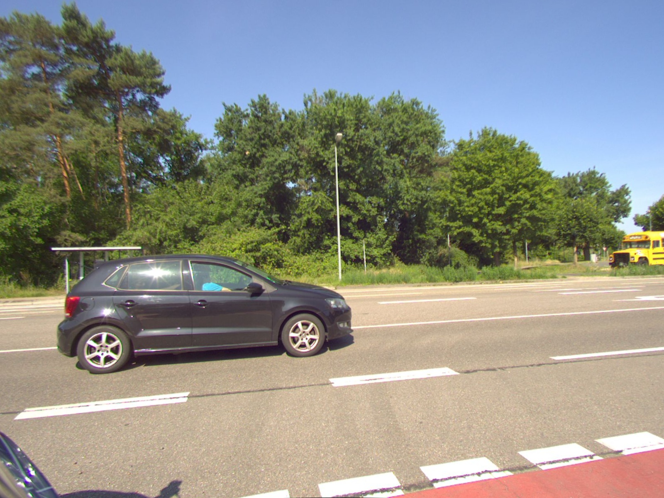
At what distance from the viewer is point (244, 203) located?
2760 centimetres

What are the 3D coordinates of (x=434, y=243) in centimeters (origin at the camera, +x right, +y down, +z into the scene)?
(902, -46, 3618)

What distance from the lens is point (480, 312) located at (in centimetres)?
927

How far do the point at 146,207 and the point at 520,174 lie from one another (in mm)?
23863

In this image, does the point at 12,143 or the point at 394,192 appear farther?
the point at 394,192

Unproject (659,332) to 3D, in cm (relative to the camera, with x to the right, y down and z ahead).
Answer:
(538, 133, 672)

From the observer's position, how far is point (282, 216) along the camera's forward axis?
33863 mm

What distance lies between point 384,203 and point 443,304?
23.7 metres

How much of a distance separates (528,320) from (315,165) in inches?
1141

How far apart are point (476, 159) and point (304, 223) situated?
12452 millimetres

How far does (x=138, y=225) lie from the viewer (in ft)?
94.1

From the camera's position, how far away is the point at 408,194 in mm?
32318

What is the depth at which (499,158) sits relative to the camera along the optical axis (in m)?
25.5

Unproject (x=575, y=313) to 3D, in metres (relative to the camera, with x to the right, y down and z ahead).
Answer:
(5.30, 1.35, 8.93)

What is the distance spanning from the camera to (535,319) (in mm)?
8156

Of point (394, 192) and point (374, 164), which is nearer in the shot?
point (374, 164)

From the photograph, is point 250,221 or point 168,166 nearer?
point 250,221

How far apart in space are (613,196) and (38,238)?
8204 centimetres

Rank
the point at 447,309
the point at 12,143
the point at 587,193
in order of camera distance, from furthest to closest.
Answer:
the point at 587,193 > the point at 12,143 > the point at 447,309

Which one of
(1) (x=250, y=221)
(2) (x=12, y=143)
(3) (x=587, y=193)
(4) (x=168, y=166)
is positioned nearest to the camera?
(2) (x=12, y=143)

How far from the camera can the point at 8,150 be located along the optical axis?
22.3 m

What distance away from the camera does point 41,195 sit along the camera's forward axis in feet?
88.0

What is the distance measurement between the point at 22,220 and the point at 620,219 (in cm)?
8265
